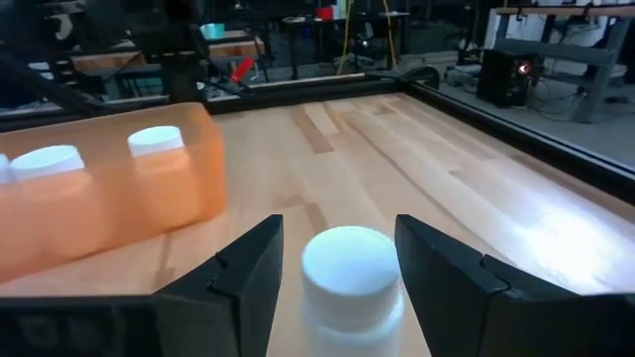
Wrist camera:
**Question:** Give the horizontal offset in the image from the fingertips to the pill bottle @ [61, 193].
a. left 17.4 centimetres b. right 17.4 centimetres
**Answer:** a

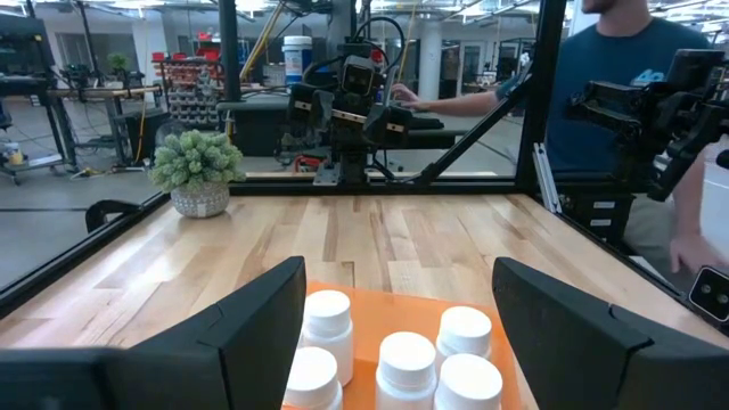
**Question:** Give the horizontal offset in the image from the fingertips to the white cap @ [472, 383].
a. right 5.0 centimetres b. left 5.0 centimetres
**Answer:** a

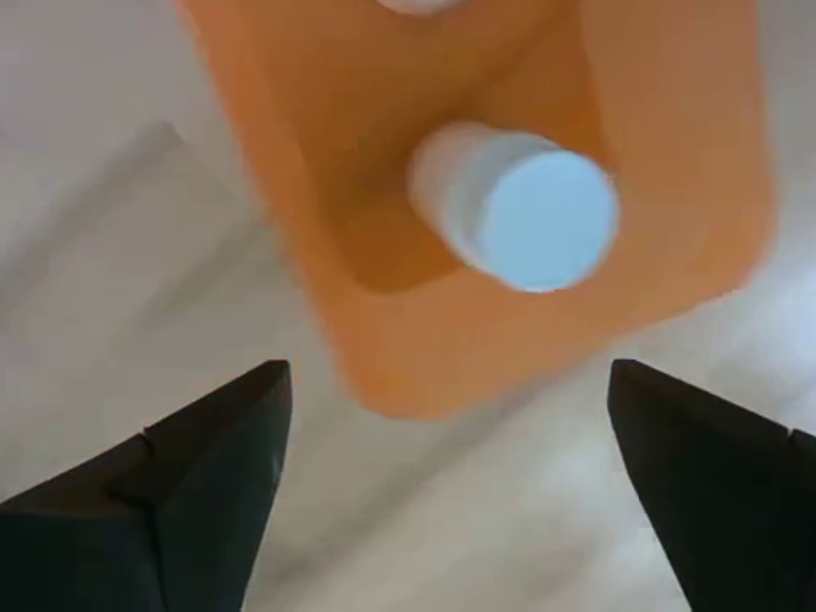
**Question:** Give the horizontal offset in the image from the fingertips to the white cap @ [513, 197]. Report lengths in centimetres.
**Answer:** right 1.4 centimetres

